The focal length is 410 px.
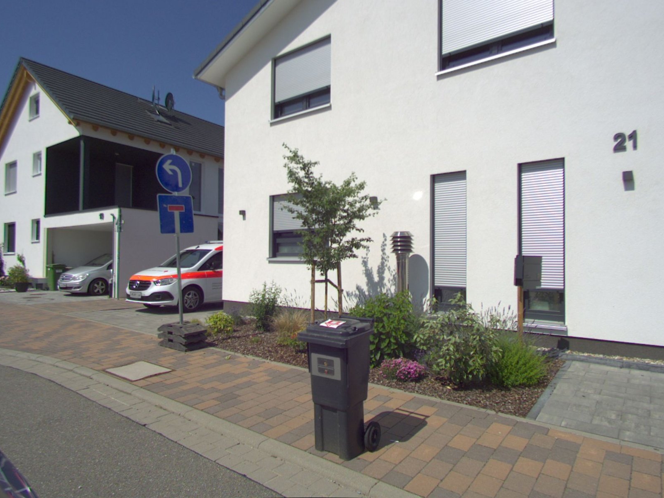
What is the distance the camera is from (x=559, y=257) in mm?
5735

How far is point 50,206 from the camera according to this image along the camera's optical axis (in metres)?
17.3

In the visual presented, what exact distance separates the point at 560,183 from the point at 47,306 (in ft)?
41.0

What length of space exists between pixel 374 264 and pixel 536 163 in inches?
117

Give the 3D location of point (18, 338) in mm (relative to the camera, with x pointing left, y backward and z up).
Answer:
(5448, -7012, -1519)

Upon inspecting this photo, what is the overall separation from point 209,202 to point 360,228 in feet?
50.2

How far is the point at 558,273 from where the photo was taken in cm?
567

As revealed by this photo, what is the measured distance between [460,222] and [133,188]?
1838 centimetres

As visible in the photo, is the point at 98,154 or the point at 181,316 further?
the point at 98,154

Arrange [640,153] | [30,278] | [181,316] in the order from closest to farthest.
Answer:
[640,153], [181,316], [30,278]

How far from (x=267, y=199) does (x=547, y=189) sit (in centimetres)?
550

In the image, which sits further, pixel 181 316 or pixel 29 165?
pixel 29 165

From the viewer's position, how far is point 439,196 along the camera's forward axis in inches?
270

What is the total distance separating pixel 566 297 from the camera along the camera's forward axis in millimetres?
5919

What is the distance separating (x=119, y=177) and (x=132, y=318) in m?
13.3

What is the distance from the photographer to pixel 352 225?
643cm

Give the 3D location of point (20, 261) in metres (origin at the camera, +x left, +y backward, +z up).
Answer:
(13.92, -18.02, -0.55)

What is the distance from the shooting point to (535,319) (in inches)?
230

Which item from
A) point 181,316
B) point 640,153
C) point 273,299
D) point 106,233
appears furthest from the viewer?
point 106,233

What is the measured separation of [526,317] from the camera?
5.96 metres

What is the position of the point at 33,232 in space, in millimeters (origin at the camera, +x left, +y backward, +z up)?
(13195, -17862, 715)

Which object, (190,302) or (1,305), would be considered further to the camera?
(1,305)

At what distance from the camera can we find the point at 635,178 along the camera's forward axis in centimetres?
525
